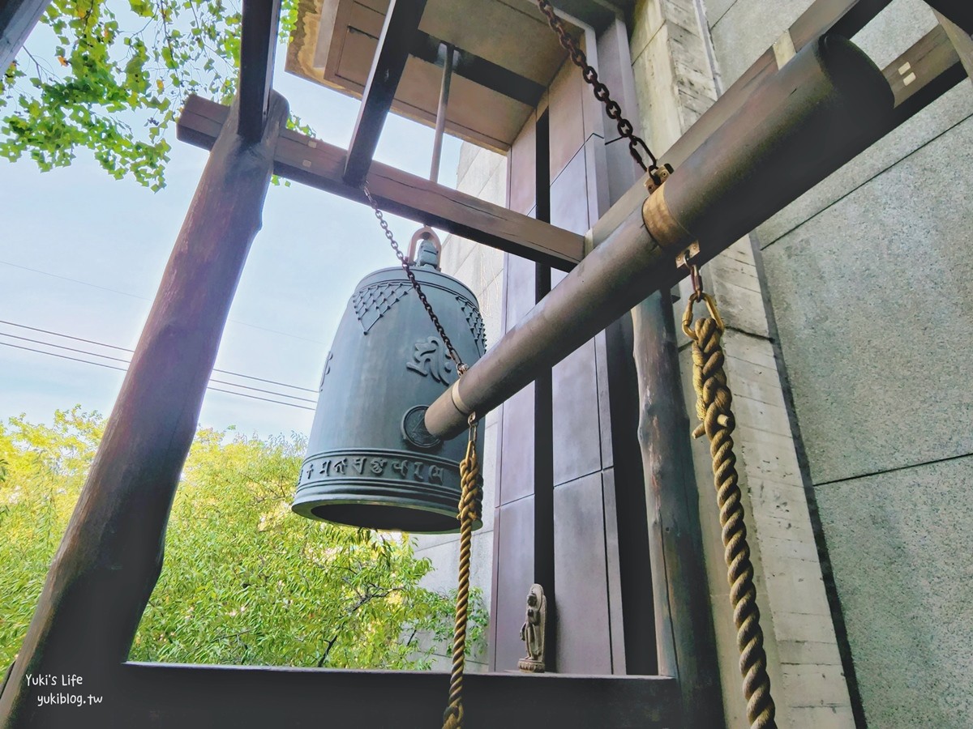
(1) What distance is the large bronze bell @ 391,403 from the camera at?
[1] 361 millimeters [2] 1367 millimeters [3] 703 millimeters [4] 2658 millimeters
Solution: [4] 2658 millimeters
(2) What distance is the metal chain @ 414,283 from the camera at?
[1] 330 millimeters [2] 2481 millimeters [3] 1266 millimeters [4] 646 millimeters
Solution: [2] 2481 millimeters
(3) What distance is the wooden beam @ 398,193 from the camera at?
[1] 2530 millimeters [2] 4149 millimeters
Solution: [1] 2530 millimeters
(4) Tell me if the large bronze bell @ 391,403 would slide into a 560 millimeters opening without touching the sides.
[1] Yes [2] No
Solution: [2] No
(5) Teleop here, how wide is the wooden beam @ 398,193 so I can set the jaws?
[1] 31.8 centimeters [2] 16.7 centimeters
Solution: [2] 16.7 centimeters
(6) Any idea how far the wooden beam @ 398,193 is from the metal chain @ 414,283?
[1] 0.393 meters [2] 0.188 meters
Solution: [1] 0.393 meters
